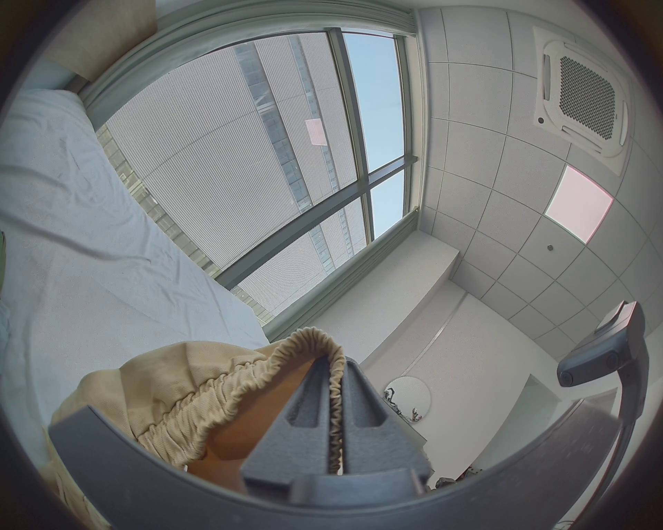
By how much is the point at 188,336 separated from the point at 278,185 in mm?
1157

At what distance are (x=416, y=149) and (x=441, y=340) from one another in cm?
265.8

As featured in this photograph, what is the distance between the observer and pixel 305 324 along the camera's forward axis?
6.523 ft

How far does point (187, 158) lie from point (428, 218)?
2824mm

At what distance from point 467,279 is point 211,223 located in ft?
10.88

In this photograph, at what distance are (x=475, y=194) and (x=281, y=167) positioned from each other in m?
2.05

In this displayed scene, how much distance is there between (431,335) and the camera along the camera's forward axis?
231.3cm

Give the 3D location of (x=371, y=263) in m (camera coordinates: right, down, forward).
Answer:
(0.538, -0.018, 2.318)

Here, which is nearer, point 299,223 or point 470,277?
point 299,223

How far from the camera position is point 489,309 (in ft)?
7.53

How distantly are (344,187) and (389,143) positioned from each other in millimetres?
815

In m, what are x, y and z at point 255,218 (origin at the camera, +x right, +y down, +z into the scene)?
(-0.578, -0.360, 1.299)

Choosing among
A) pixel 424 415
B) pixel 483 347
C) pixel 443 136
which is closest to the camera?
pixel 443 136

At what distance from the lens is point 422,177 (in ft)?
6.68

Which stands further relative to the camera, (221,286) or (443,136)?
(443,136)

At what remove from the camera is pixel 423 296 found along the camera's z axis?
2.04 meters

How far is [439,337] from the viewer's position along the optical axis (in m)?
2.28

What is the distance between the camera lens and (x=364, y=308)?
2.10m

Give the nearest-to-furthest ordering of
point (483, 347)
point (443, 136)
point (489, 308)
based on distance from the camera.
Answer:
1. point (443, 136)
2. point (483, 347)
3. point (489, 308)

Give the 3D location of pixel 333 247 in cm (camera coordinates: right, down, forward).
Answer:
(2.8, -19.0, 192.4)

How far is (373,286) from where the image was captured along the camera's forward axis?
2261 mm

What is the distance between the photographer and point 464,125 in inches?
48.23
